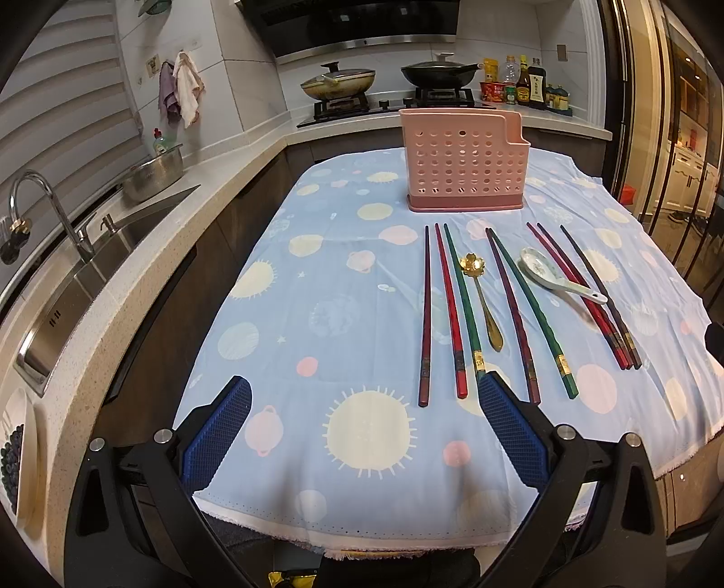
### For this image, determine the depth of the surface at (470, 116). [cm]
~28.0 centimetres.

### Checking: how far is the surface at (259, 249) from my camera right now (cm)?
~38.2 centimetres.

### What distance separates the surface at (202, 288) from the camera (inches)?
~17.5 inches.

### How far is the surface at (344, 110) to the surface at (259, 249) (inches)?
~35.5 inches.

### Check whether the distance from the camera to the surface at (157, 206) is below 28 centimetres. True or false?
False.

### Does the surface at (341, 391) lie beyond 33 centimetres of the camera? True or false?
False.

